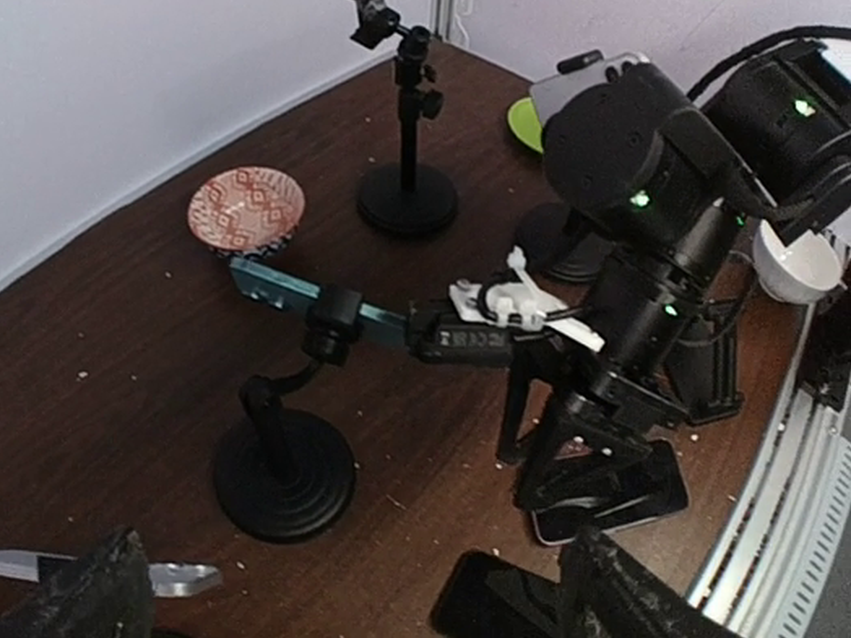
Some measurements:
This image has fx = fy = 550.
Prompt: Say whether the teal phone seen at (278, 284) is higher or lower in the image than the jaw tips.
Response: higher

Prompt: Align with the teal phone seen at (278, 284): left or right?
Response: left

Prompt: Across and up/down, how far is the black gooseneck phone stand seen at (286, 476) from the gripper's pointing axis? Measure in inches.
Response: left by 2.0 in; down by 8.1 in

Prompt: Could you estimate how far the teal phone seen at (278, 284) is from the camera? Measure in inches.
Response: 12.6 in

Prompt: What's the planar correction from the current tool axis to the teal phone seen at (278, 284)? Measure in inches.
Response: left by 1.8 in; down by 1.8 in

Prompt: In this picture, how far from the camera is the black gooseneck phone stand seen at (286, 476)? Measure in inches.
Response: 15.3 in

